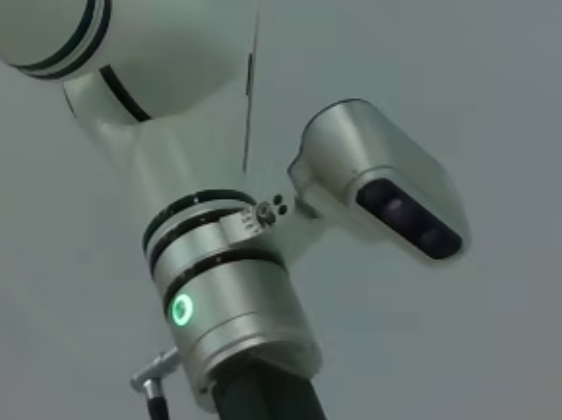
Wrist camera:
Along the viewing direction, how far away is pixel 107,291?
741 mm
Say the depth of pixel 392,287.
758 mm
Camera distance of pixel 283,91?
730 mm
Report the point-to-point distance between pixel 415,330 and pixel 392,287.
32 mm
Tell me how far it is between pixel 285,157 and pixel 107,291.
142 mm
